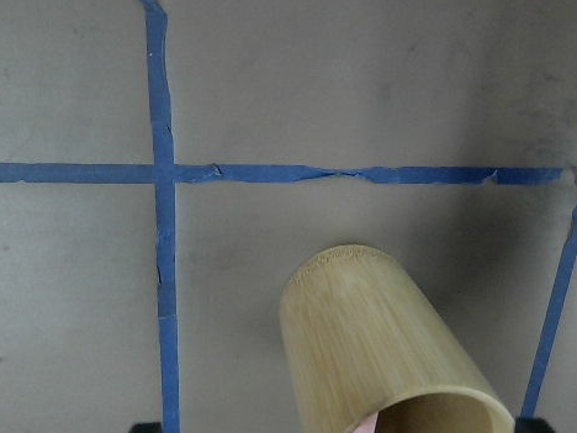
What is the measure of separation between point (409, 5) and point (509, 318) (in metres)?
0.20

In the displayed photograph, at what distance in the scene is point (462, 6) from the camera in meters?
0.28

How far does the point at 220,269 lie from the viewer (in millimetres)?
315

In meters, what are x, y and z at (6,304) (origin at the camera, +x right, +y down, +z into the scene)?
(-0.151, 0.047, 0.307)

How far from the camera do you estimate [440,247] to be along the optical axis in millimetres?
327

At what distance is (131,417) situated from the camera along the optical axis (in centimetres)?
34.3

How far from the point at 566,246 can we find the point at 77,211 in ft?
0.91

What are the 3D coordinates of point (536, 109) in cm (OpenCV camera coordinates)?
(13.3, -5.7, 30.3)

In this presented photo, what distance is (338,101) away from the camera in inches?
11.36

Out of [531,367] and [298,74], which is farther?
[531,367]

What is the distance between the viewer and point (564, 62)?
29.6 cm

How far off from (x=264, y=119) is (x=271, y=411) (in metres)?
0.18

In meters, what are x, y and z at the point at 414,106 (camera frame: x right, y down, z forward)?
(0.065, -0.057, 0.295)

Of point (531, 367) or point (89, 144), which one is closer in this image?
point (89, 144)

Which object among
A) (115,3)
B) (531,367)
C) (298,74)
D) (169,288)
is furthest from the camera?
(531,367)

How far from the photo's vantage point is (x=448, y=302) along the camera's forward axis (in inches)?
13.47

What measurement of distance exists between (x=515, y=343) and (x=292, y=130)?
201mm

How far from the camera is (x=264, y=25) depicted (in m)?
0.27

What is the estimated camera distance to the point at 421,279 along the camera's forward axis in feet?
1.09

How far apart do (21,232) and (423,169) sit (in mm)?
213

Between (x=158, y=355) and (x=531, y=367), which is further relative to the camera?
(x=531, y=367)

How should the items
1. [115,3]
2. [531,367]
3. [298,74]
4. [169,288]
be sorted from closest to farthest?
1. [115,3]
2. [298,74]
3. [169,288]
4. [531,367]

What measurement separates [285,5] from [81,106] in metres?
0.11
